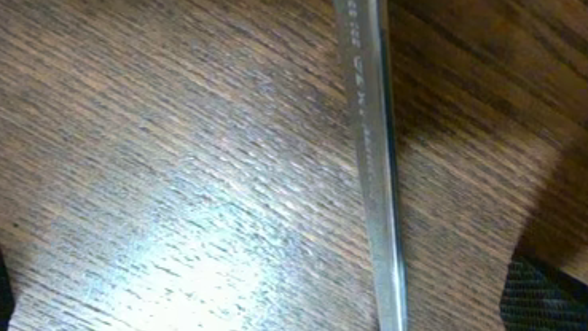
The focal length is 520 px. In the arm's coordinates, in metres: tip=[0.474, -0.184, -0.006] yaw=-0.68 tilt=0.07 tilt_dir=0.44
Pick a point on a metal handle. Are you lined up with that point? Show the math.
Metal handle: at (359, 48)
Spot straight below the gripper: (249, 278)
Error right in the picture ≈ 0.017 m
Error up in the picture ≈ 0.044 m
Picture right, in the arm's axes = (cos(yaw), sin(yaw)) = (cos(-0.68), sin(-0.68)) = (0.778, -0.629)
Picture up, in the arm's axes = (-sin(yaw), cos(yaw)) = (0.629, 0.778)
Move = error right × picture right + error up × picture up = 0.017 × (0.778, -0.629) + 0.044 × (0.629, 0.778) = (0.041, 0.024) m
New position = tip + move = (0.474, -0.184) + (0.041, 0.024) = (0.515, -0.160) m
Distance to move = √(0.041² + 0.024²) = 0.048 m
Lined up (within 0.02 m)? 0.048 ≥ 0.02, so no
